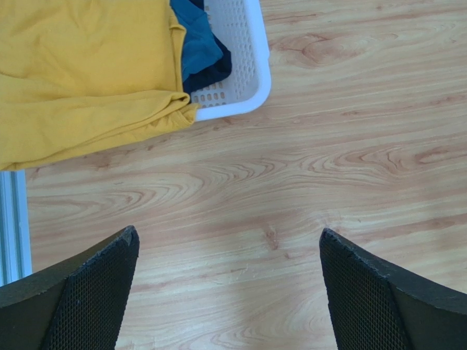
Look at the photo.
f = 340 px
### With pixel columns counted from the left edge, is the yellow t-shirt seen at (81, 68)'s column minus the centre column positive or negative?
Negative.

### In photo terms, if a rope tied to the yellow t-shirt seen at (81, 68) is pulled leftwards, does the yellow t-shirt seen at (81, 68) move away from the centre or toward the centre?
Away from the centre.

